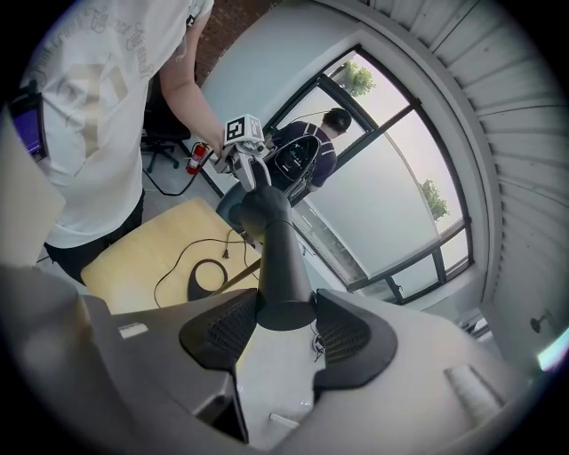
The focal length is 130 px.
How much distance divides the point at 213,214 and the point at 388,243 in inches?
79.83

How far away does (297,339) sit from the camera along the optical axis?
132.0 centimetres

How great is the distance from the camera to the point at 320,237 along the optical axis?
187.1 cm

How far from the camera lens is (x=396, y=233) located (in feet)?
4.869

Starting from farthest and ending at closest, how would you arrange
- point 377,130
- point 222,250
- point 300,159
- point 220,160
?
1. point 377,130
2. point 300,159
3. point 222,250
4. point 220,160

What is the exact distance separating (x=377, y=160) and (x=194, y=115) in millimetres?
1678

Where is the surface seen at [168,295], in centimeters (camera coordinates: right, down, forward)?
(-38.3, 23.1, 32.4)

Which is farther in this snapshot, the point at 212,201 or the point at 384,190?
the point at 212,201

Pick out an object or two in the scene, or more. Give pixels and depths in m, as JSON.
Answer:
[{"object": "backpack", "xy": [306, 150], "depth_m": 0.865}]

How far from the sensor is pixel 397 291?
5.672ft

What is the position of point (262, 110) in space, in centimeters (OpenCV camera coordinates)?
(-24.6, -121.8, 116.4)

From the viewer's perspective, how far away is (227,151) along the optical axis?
280 millimetres

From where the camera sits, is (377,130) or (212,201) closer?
(377,130)

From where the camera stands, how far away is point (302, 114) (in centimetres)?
130.2

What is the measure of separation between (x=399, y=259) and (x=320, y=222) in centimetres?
133.2

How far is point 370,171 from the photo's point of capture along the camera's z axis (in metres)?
1.331

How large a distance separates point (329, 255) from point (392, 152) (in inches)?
62.60

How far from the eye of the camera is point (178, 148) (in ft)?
5.271
